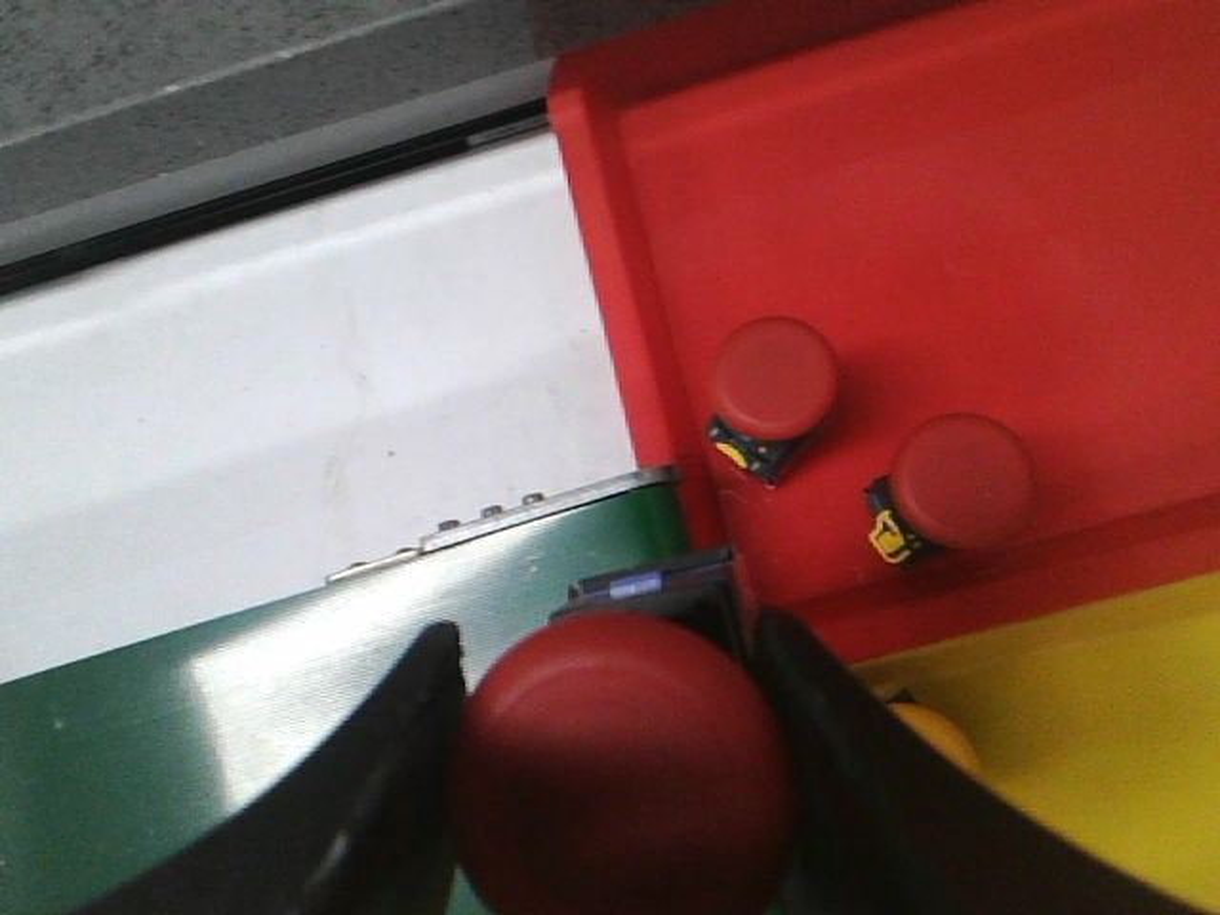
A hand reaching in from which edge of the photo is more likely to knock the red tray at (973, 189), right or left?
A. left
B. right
B
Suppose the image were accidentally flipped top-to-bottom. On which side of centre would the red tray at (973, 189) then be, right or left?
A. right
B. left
A
